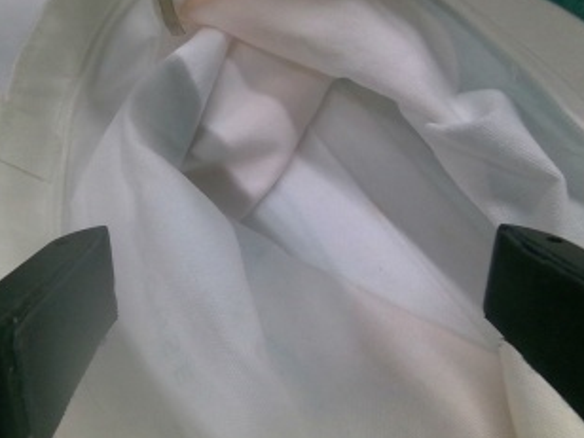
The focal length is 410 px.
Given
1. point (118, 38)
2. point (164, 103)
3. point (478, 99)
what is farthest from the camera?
point (118, 38)

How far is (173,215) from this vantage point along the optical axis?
14.5cm

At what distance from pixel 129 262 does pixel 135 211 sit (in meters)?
0.02

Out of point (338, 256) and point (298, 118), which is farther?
point (298, 118)

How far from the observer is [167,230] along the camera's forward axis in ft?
0.47

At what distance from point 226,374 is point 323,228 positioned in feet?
0.26

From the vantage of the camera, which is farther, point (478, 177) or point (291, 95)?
point (291, 95)

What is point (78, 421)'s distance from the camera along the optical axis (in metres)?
0.16

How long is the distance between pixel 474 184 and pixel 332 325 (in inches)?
2.92

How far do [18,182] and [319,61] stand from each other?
0.14 meters

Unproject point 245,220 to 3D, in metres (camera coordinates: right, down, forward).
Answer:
(-0.022, 0.001, 0.194)

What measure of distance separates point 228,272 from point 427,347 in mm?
81

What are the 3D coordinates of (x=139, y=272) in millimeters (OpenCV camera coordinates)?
(-57, 20, 149)

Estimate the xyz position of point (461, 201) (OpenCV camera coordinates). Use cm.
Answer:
(7.0, -0.7, 17.5)

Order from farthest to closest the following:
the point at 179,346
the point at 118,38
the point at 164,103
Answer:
the point at 118,38 > the point at 164,103 > the point at 179,346

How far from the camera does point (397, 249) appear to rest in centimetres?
17.5

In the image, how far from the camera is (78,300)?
0.07m

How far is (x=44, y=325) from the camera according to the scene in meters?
0.06

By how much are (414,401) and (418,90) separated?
113 mm

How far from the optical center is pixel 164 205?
147 millimetres

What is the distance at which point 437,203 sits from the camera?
0.580 feet

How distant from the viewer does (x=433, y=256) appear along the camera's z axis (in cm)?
17.2

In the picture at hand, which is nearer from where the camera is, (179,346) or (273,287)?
(179,346)
